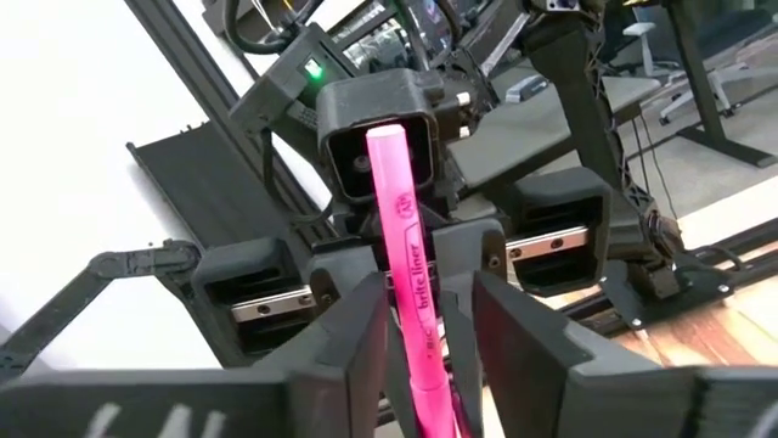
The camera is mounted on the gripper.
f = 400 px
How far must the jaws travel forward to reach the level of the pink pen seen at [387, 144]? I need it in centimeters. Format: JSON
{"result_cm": 1.1}
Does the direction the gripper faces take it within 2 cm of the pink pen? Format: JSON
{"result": false}
